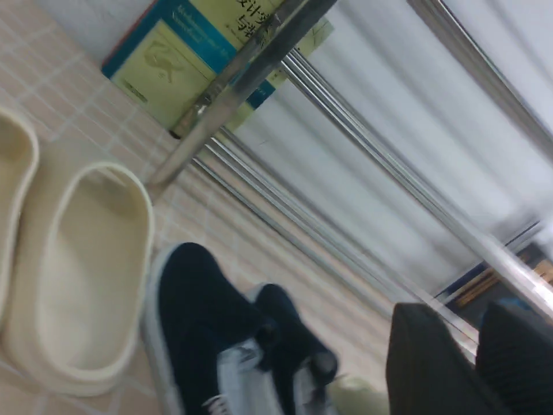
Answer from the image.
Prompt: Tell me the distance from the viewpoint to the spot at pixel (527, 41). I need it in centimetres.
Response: 76.2 centimeters

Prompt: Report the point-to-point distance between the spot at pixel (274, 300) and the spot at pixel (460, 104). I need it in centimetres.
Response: 47.2 centimeters

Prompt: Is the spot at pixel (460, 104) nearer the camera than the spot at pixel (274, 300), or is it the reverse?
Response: The spot at pixel (274, 300)

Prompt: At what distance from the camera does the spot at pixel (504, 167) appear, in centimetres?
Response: 86.8 centimeters

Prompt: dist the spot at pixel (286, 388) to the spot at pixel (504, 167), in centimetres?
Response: 59.1 centimeters

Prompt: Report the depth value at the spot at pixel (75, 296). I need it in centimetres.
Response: 39.8 centimeters

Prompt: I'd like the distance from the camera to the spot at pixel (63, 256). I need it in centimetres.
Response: 38.8 centimeters

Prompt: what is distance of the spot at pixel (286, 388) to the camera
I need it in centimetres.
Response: 45.9 centimeters

